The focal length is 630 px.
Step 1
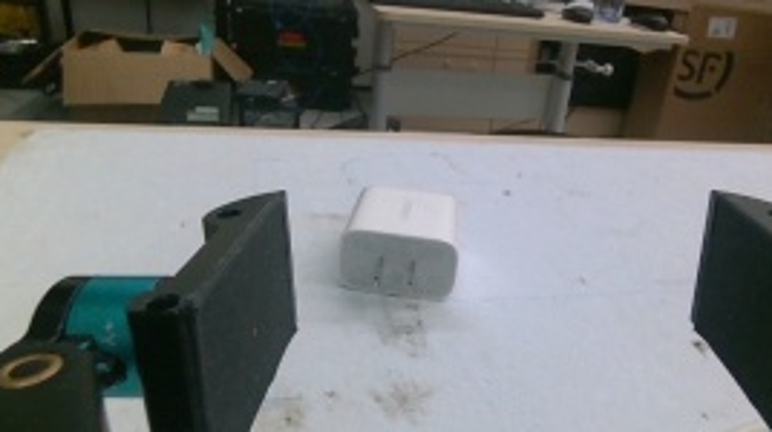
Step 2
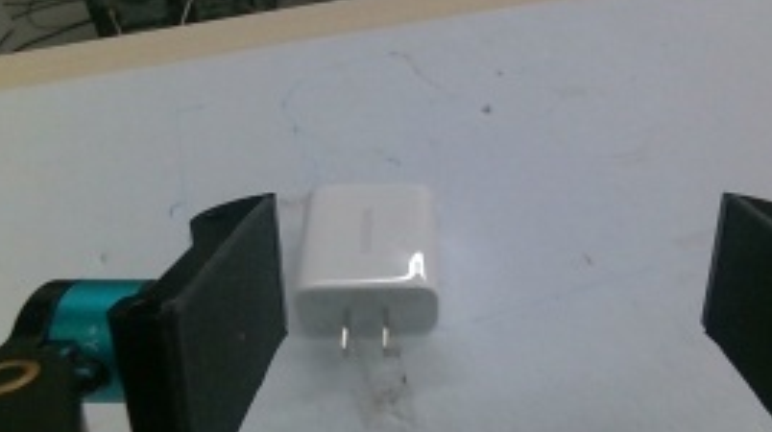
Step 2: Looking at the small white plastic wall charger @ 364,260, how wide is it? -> 4.2 cm
